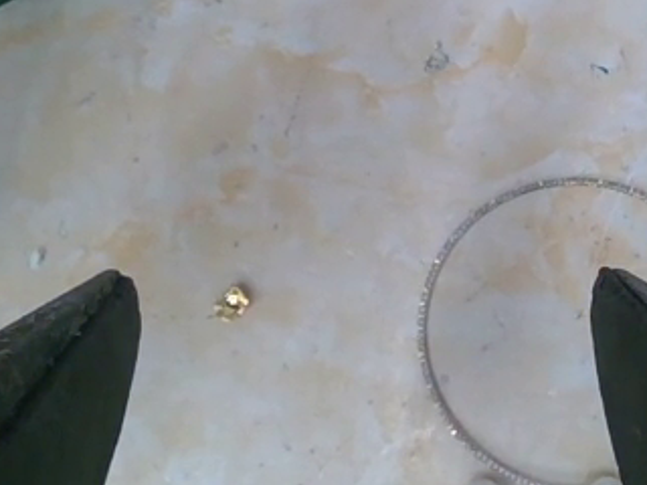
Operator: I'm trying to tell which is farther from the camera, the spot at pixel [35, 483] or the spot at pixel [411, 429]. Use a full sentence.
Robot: Comparing how far the spot at pixel [35, 483] and the spot at pixel [411, 429] are from the camera, the farther is the spot at pixel [411, 429].
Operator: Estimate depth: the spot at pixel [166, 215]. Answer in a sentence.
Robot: The distance between the camera and the spot at pixel [166, 215] comes out to 33.6 centimeters.
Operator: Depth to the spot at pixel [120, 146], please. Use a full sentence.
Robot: Along the camera's viewing axis, the spot at pixel [120, 146] is 34.3 centimeters out.
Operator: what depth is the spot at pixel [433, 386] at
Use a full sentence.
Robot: The distance between the lens and the spot at pixel [433, 386] is 30.4 centimeters.
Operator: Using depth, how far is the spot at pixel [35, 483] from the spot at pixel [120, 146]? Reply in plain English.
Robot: Straight-line distance, the spot at pixel [35, 483] to the spot at pixel [120, 146]: 24.7 centimeters.
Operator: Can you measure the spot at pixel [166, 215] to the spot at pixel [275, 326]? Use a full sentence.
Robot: The spot at pixel [166, 215] and the spot at pixel [275, 326] sit about 6.0 centimeters from each other.
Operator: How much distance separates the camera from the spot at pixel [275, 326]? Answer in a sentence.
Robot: The distance between the camera and the spot at pixel [275, 326] comes out to 32.2 centimeters.
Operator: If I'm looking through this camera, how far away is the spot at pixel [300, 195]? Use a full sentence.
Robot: The estimated depth of the spot at pixel [300, 195] from the camera is 32.2 centimeters.
